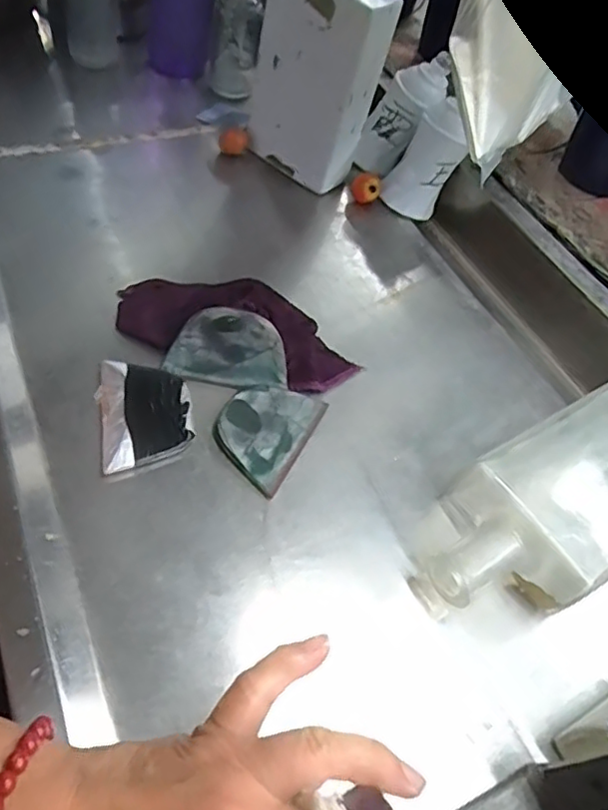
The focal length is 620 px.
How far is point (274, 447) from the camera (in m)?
0.412
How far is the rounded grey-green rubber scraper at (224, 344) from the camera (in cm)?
44.2
